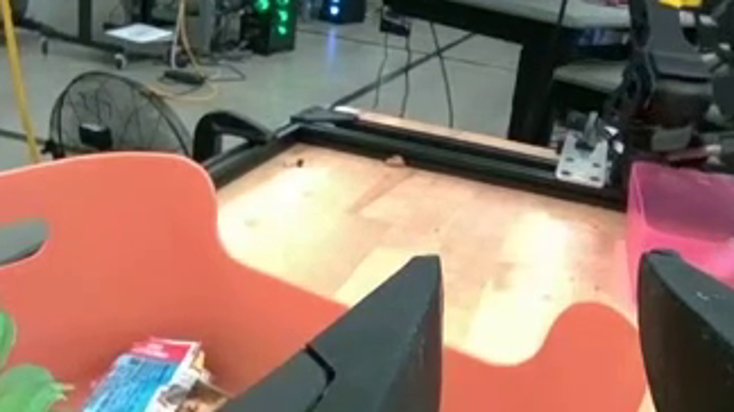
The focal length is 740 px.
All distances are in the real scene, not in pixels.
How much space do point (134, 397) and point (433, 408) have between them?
29.7 centimetres

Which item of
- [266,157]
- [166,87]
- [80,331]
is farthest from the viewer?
[166,87]

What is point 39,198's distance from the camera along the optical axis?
1.175 feet

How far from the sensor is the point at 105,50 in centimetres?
429.7

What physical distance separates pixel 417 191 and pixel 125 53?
12.526 feet

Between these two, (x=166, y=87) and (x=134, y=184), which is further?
(x=166, y=87)

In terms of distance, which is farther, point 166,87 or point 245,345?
point 166,87

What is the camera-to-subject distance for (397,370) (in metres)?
0.072

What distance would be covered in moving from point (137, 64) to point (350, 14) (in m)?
1.886

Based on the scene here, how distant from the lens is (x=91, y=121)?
6.847 ft

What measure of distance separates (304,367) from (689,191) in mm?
667

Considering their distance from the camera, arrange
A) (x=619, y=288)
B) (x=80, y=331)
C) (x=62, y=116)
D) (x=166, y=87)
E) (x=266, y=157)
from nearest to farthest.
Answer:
(x=80, y=331), (x=619, y=288), (x=266, y=157), (x=62, y=116), (x=166, y=87)

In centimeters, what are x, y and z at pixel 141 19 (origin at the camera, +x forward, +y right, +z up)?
(462.4, -136.1, 115.0)

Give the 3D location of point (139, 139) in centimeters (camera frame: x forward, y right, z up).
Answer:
(203.2, -59.4, 18.2)

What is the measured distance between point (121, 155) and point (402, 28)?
1.109m

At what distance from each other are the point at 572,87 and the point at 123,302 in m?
0.858

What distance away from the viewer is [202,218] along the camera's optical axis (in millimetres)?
389

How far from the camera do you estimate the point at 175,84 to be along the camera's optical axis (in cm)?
386.1

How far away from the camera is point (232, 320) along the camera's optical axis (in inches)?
15.53

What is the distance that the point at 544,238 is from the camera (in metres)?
0.652

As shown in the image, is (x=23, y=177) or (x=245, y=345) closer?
(x=23, y=177)

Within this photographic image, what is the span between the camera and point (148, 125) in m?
2.005

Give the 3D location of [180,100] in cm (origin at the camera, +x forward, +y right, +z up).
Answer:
(359.8, -87.2, 50.6)
